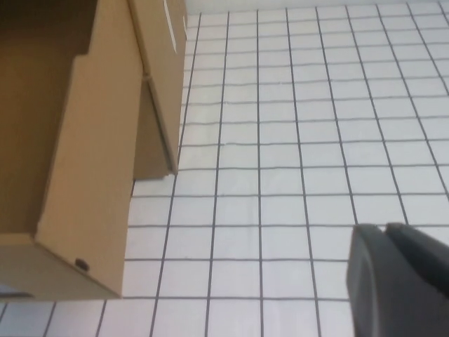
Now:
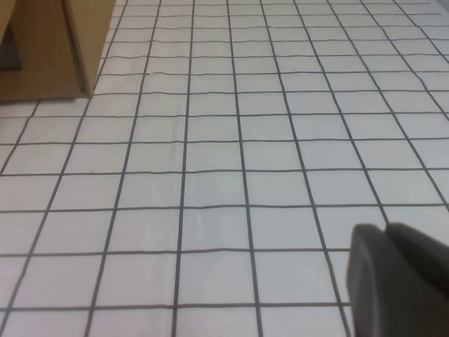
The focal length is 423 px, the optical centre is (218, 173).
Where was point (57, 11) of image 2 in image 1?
[152, 121]
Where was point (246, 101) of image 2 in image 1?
[311, 178]
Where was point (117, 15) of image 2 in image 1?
[188, 68]
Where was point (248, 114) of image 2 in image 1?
[312, 193]
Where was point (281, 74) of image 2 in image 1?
[342, 143]
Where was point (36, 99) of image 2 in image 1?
[133, 179]
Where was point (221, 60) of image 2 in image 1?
[286, 125]
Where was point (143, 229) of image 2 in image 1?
[232, 320]
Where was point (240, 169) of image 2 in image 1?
[308, 258]
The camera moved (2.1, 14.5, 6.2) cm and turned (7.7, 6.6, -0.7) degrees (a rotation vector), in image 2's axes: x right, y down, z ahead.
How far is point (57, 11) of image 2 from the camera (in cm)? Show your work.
Same point in image 1: (152, 121)
Lens distortion: small
With the camera's turn undone = (152, 121) rotated by (-7.7, -6.6, 0.7) degrees = (102, 176)
Disparity in y = 176 - 11 = 165 px
Pixels from centre = 176 - 173 = 3 px
Depth = (focal length * move down - pixels from centre * move ahead) / disparity = (423 * 14.5 - 3 * 6.2) / 165 = (6133.5 - 18.6) / 165 = 6114.9 / 165 = 37.1 cm
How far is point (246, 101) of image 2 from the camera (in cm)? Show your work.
Same point in image 1: (311, 178)
Lens distortion: small
With the camera's turn undone = (311, 178) rotated by (-7.7, -6.6, 0.7) degrees = (261, 236)
Disparity in y = 236 - 101 = 135 px
Pixels from centre = 236 - 173 = 63 px
Depth = (focal length * move down - pixels from centre * move ahead) / disparity = (423 * 14.5 - 63 * 6.2) / 135 = (6133.5 - 390.6) / 135 = 5742.9 / 135 = 42.5 cm
